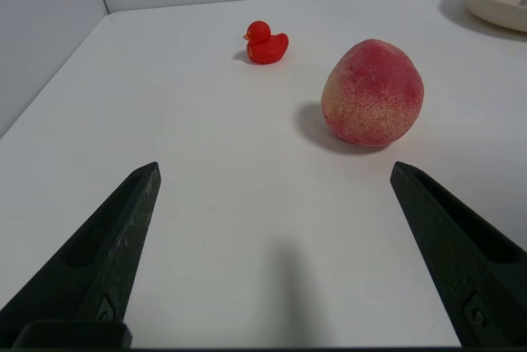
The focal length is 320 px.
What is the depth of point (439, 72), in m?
0.336
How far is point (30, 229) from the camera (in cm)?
23.1
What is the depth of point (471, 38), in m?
0.383
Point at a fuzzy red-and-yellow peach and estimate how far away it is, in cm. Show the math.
Pixel: (372, 93)
Edges: (333, 68), (413, 124)
Span in the image = √((413 − 333)² + (124 − 68)²) = 98 px
Real span ≈ 7.2 cm
Distance = focal length × real span / span in the image = 320 × 7.2 / 98 = 23.5 cm
